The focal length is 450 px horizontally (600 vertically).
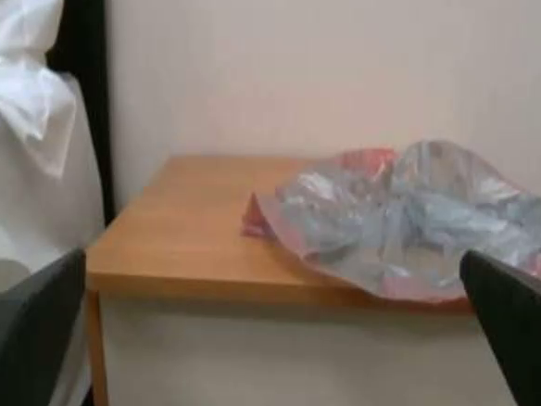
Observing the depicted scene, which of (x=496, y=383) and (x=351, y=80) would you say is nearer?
(x=496, y=383)

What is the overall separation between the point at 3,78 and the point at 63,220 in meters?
0.12

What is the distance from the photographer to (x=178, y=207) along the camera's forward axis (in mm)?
468

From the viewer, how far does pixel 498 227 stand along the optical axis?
13.71 inches

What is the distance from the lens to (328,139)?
2.145ft

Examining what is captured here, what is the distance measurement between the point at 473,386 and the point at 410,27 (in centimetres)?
38.1

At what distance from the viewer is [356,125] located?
0.65 meters

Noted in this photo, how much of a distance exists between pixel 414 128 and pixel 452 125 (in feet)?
0.16

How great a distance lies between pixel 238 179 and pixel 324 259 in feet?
0.80

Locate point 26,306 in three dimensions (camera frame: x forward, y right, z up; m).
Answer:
(0.089, -0.050, -0.016)

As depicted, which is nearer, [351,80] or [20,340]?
[20,340]

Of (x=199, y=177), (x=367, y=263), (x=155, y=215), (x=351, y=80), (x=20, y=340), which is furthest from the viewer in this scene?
(x=351, y=80)

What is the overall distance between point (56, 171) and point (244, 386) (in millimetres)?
240

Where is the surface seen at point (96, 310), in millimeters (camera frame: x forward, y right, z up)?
(358, -142, -66)

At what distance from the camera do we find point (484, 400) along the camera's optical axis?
14.17 inches

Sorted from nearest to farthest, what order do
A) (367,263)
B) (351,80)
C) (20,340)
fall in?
(20,340)
(367,263)
(351,80)

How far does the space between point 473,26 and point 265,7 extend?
0.874ft

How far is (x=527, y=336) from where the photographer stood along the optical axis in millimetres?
100

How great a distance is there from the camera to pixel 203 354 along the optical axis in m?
0.36

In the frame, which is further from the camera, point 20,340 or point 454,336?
point 454,336

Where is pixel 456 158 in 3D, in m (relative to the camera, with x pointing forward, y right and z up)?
(0.453, 0.175, 0.031)

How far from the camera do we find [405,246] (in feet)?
1.16

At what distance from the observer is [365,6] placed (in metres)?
0.62
